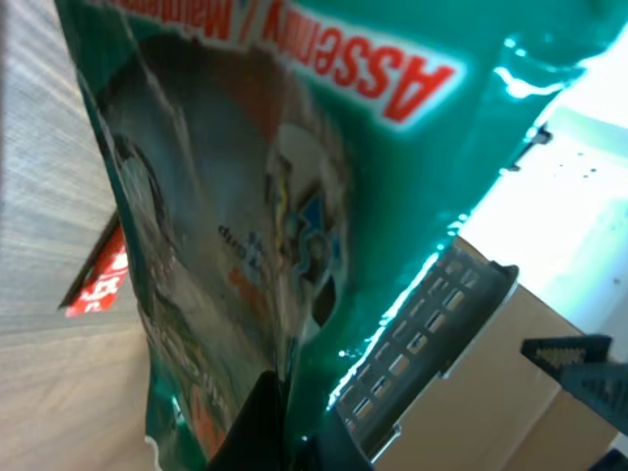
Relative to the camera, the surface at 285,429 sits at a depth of 3 inches.
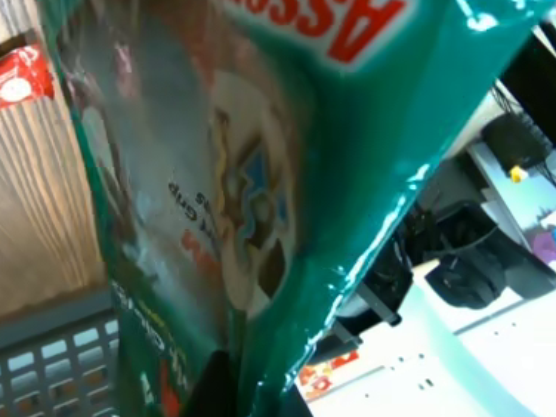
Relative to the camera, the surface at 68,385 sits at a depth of 20 inches.
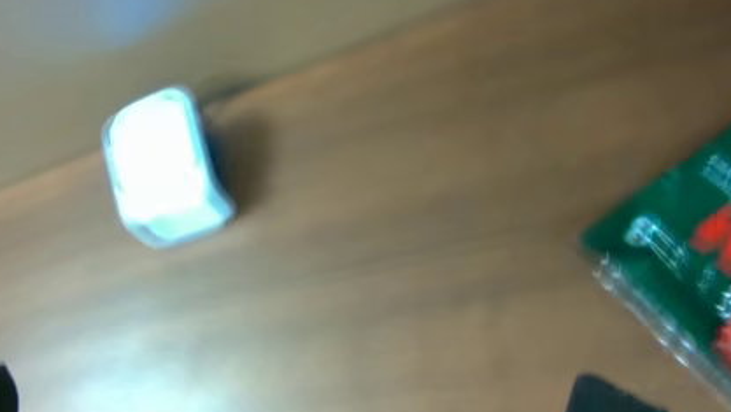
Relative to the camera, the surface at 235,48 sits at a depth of 22 inches.
